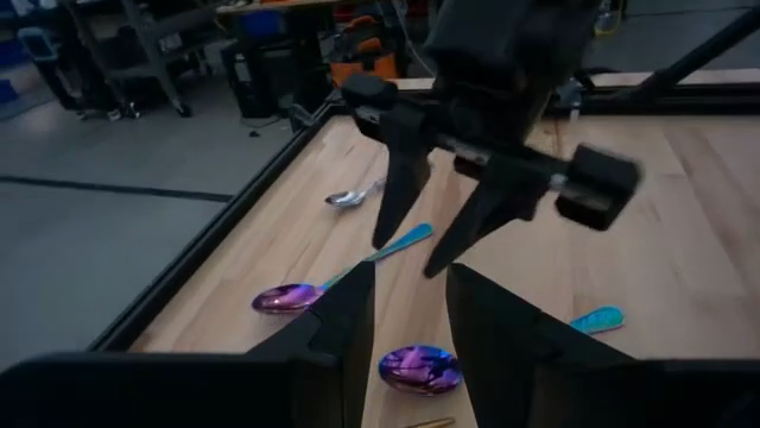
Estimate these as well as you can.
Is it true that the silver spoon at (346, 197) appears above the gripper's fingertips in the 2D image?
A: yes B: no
A
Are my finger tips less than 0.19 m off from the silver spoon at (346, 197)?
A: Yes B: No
B
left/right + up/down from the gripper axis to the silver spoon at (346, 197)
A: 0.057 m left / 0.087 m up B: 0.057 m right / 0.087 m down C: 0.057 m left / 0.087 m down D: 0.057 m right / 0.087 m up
C
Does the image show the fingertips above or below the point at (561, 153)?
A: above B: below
B
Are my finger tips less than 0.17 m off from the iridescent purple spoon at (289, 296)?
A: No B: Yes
A
